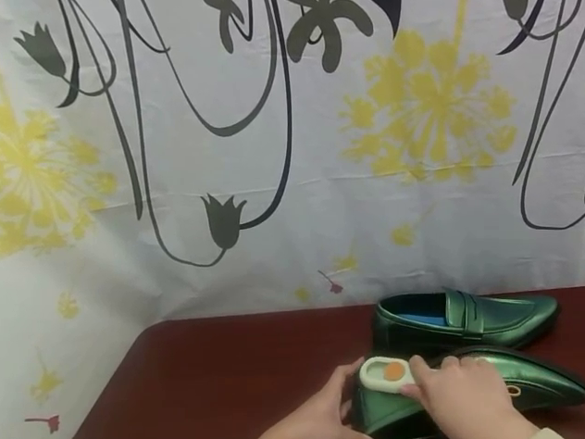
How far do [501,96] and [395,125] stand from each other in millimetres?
147

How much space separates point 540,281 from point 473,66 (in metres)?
0.434

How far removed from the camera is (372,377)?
1.764ft

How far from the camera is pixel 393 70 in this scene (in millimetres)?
557

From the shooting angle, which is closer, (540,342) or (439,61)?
(439,61)

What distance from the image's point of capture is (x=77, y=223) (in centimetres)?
69.5

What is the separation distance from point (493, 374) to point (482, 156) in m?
0.328

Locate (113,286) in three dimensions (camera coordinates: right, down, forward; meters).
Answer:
(-0.281, 0.119, 0.782)

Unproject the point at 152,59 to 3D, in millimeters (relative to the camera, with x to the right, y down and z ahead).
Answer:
(-175, -229, 601)

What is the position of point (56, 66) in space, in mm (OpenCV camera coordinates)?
(-292, -217, 615)

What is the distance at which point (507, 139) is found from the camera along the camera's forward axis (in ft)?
1.897

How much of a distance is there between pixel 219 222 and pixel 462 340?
0.417 meters

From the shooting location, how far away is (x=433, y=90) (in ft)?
1.828

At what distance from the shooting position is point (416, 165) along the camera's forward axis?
627 mm

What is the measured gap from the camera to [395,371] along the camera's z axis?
1.718ft

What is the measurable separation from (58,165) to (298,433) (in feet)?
1.656

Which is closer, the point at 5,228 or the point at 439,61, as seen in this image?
the point at 439,61

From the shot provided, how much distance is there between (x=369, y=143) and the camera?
61.4 cm

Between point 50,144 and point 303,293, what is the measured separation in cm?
44.9

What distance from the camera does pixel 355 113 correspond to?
59.6 centimetres
